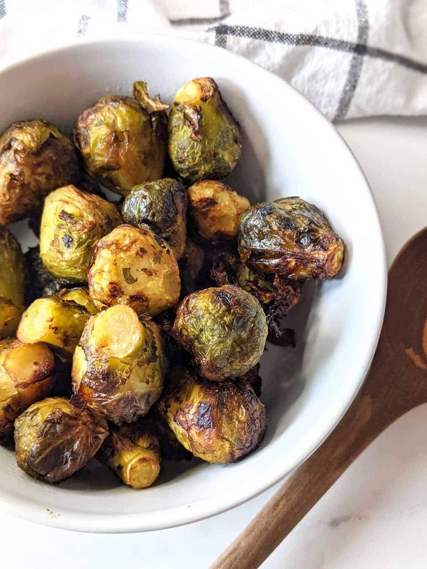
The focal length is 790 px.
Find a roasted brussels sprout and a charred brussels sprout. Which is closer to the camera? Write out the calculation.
Roasted brussels sprout: pixel (119, 365), depth ≈ 24.3 cm
Charred brussels sprout: pixel (124, 139), depth ≈ 27.6 cm
Comparison: 24.3 < 27.6
Closer to the camera: roasted brussels sprout
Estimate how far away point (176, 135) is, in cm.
28.2
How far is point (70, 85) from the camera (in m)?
0.29
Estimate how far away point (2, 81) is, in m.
0.28
